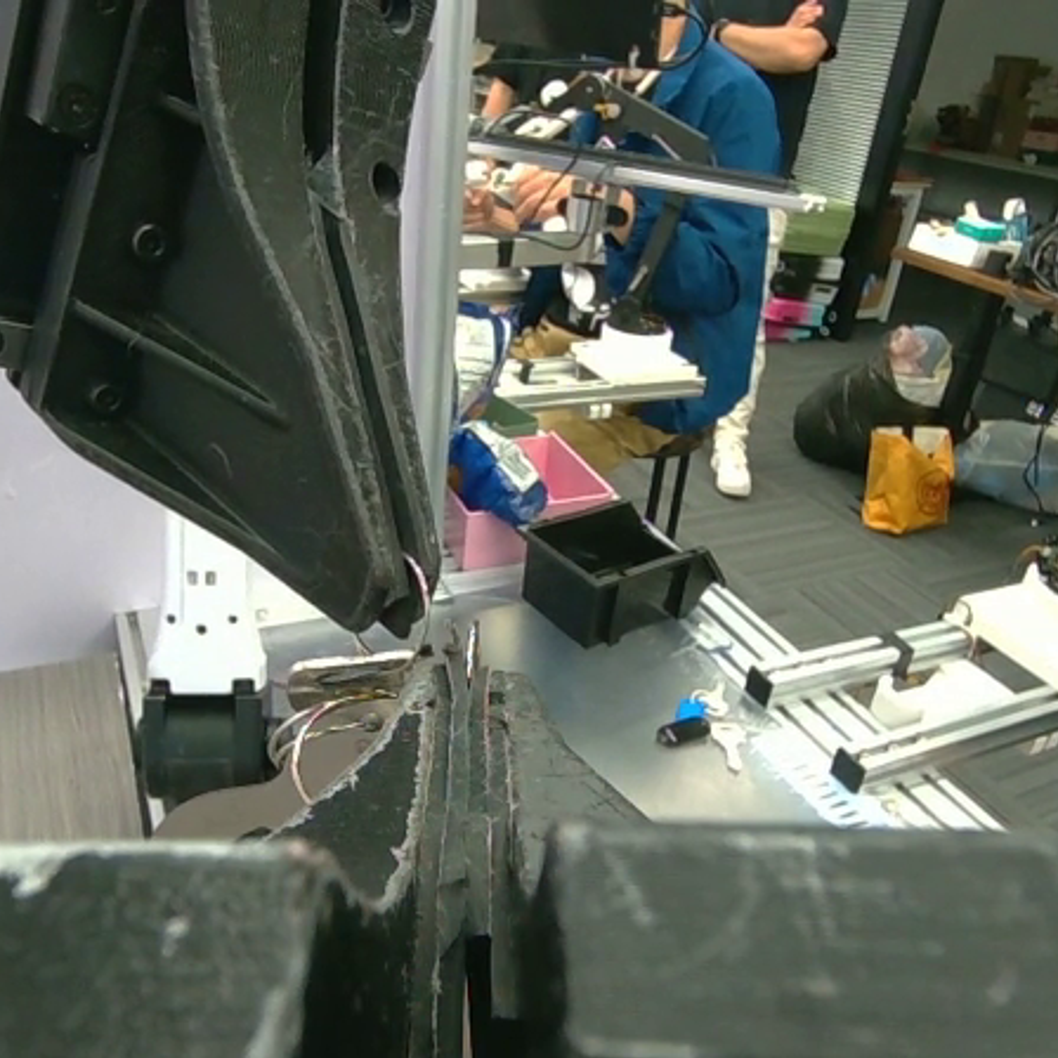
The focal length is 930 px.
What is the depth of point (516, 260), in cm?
94.0
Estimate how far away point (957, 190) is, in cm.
423.0
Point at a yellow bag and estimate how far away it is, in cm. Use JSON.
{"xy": [908, 490], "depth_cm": 289.0}
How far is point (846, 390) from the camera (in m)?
3.19
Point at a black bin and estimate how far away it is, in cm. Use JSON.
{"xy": [598, 589], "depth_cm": 81.3}
